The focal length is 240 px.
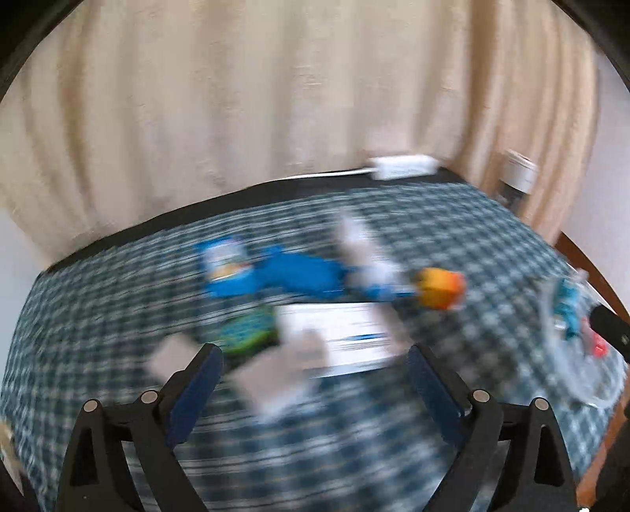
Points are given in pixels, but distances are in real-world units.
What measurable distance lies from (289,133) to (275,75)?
0.119 m

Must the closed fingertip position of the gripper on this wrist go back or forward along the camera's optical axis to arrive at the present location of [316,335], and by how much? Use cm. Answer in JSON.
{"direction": "forward", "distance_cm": 5.5}

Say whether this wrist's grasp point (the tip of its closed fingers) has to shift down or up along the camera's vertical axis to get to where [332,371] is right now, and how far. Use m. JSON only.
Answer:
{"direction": "down", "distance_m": 0.037}

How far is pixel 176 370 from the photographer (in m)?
0.173

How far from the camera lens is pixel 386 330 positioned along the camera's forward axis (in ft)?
0.678

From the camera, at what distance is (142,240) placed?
1.181 ft

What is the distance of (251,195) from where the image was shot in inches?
17.23

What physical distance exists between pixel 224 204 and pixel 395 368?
39.6 cm

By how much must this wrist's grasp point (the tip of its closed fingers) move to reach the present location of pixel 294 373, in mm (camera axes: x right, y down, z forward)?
(-17, 39, 45)

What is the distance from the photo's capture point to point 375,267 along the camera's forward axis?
0.228 m

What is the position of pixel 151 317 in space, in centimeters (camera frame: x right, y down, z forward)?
(-20.3, 5.0, 24.5)

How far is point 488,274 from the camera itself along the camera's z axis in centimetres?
28.5

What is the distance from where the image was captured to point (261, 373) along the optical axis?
0.568 feet

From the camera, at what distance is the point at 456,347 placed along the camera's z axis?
0.214 meters

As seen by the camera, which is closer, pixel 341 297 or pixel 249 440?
pixel 249 440

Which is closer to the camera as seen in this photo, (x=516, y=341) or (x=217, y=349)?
(x=217, y=349)

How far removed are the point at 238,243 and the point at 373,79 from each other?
1.335 feet

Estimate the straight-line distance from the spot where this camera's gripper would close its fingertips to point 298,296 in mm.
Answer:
138

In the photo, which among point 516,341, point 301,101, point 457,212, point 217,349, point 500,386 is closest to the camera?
point 217,349

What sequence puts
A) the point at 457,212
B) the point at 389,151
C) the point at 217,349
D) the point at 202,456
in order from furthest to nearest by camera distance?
the point at 389,151 > the point at 457,212 > the point at 202,456 > the point at 217,349

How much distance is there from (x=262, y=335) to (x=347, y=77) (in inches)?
17.92

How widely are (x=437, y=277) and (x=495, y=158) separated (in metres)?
0.575

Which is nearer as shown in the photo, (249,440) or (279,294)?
(249,440)

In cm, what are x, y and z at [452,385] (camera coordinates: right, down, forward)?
(5.0, 4.0, 7.3)

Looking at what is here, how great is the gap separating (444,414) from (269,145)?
46.4cm

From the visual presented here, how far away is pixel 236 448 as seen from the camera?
0.502ft

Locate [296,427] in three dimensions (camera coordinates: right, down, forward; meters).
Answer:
(-0.016, 0.121, 0.169)
